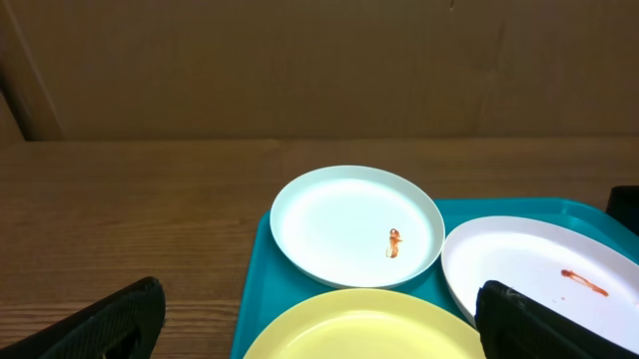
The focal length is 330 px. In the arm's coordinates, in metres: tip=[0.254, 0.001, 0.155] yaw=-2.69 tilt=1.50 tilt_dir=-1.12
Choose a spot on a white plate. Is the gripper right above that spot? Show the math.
White plate: at (337, 209)
Spot straight below the gripper: below the picture
Error right in the picture: about 0.022 m
Error up in the picture: about 0.255 m
Picture right, in the arm's axes = (cos(yaw), sin(yaw)) = (cos(-2.69), sin(-2.69)) = (-0.900, -0.436)
Picture up, in the arm's axes = (-sin(yaw), cos(yaw)) = (0.436, -0.900)
Move = error right * picture right + error up * picture up = 0.022 * (-0.900, -0.436) + 0.255 * (0.436, -0.900) = (0.091, -0.239) m
New position = tip + move = (0.254, 0.001) + (0.091, -0.239) = (0.345, -0.238) m
Distance to move = sqrt(0.091^2 + (-0.239)^2) = 0.256 m
Lined up (within 0.02 m)? 0.256 >= 0.02, so no
